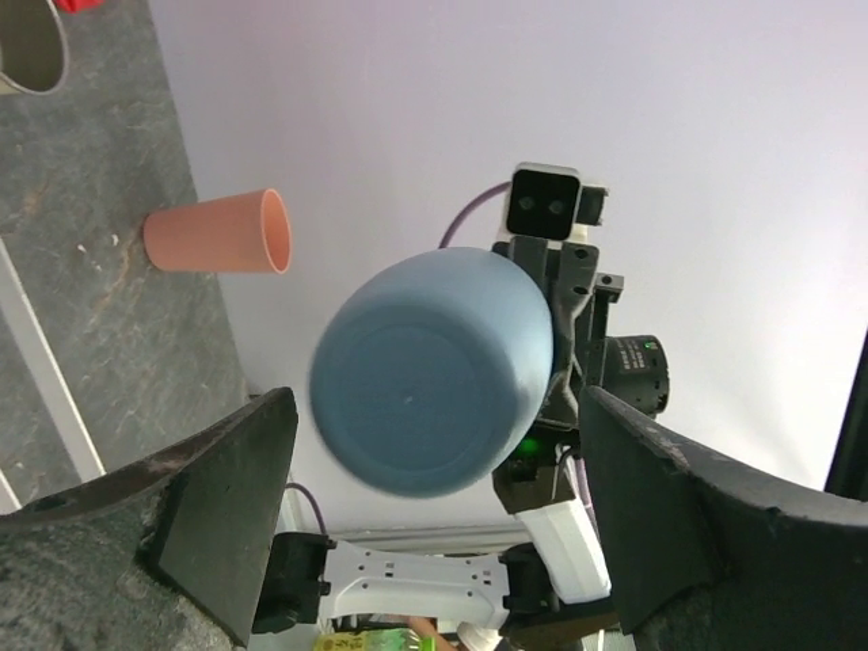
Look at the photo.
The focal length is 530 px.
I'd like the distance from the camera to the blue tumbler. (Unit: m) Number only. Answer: 0.125
